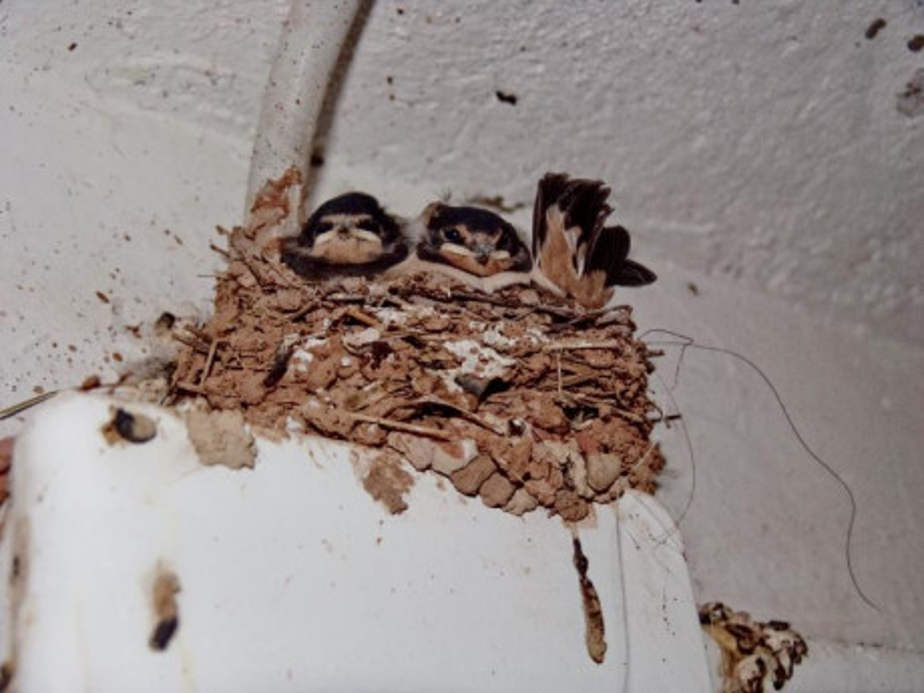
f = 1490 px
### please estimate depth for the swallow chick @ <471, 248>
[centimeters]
44.3 cm from the camera.

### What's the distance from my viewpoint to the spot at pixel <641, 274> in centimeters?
Estimated at 48.4 cm.

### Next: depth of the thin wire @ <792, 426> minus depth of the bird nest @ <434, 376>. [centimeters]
I'd say 13.0 cm.

